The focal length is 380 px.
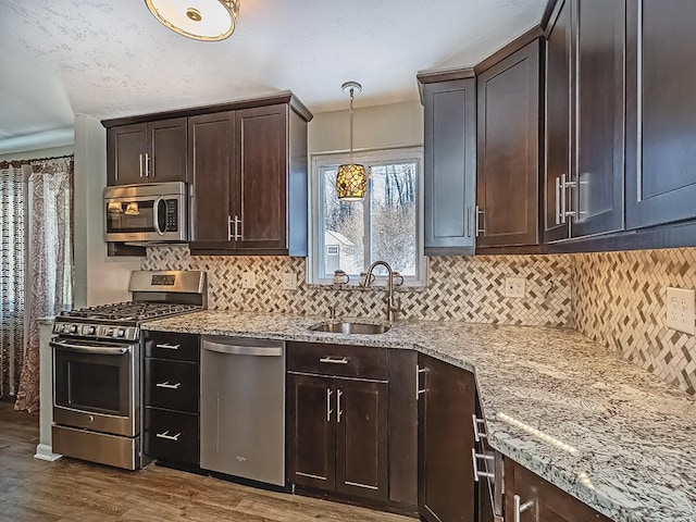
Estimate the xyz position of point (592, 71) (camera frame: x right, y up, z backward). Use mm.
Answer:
(731, 569, -1142)

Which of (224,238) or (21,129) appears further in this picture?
(21,129)

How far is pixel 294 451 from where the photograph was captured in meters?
2.15

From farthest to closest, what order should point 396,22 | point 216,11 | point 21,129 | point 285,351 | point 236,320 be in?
point 21,129 → point 236,320 → point 285,351 → point 396,22 → point 216,11

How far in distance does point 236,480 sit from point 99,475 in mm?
897

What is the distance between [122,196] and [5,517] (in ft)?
6.71

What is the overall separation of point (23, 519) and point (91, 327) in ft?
3.40

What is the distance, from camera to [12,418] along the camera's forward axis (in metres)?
3.29

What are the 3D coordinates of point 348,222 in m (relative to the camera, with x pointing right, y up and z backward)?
(0.00, 0.29, -2.83)

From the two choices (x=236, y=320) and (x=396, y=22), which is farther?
(x=236, y=320)

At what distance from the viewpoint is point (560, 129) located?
149 cm

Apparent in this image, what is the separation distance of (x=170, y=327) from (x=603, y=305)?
240 cm

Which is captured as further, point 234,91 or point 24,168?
point 24,168

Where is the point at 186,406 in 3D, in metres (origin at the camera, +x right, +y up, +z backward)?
(-1.01, -0.91, -2.38)

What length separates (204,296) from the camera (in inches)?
121

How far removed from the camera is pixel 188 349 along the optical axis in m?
2.38

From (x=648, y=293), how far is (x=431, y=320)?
1295 millimetres

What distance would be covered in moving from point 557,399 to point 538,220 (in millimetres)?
944

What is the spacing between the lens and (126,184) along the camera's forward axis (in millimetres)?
2932

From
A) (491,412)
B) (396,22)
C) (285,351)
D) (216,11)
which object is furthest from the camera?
(285,351)

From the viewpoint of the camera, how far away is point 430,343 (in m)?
1.89

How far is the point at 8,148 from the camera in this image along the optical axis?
371cm

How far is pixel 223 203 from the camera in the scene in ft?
8.84
